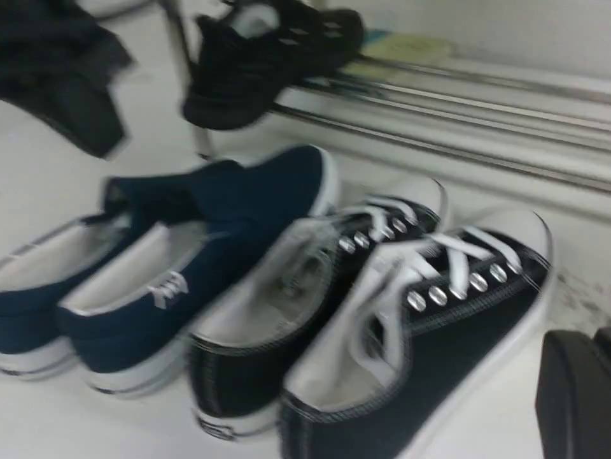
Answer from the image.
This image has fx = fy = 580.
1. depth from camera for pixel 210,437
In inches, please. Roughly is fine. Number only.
14
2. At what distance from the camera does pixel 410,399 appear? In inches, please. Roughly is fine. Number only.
12
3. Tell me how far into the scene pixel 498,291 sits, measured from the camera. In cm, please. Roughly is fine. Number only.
37
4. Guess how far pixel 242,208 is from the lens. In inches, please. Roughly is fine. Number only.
17
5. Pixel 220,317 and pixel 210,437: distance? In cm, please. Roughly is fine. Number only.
8
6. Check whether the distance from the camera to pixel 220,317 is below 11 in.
No
